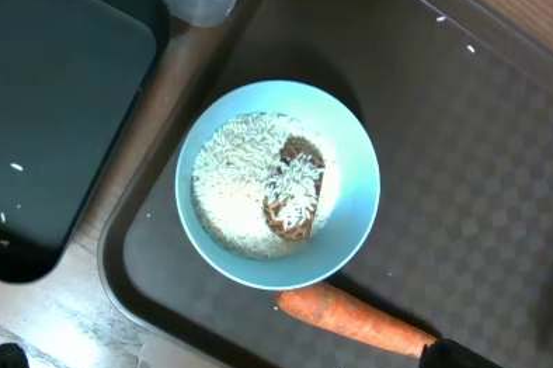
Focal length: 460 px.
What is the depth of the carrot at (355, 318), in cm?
30.7
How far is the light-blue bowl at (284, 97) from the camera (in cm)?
27.6
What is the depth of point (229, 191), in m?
0.289
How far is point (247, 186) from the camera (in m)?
0.288
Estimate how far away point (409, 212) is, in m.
0.322
